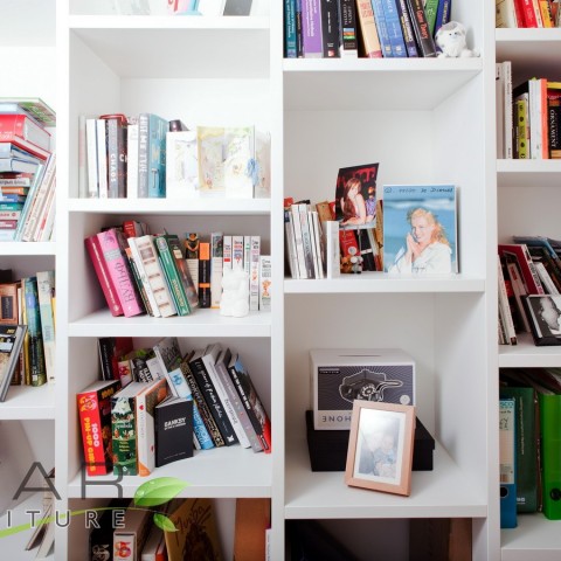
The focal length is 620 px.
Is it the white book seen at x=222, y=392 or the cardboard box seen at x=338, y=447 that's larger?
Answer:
The cardboard box.
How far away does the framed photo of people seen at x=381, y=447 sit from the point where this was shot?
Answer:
About 4.4 feet.
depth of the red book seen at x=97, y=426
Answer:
About 4.5 feet.
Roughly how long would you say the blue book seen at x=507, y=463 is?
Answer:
About 0.9 feet.
